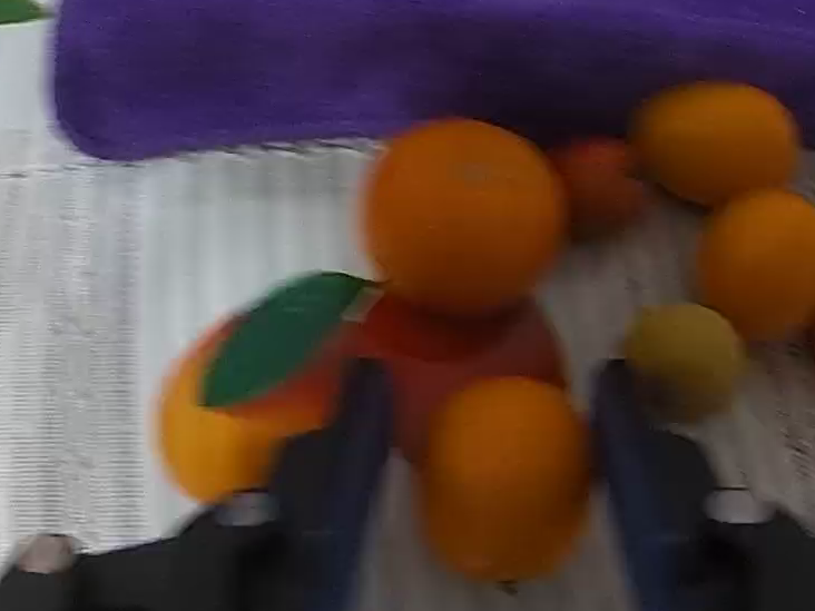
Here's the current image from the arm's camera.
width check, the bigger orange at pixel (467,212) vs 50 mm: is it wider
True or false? False
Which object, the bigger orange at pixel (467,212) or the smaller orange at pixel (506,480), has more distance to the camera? The bigger orange is farther.
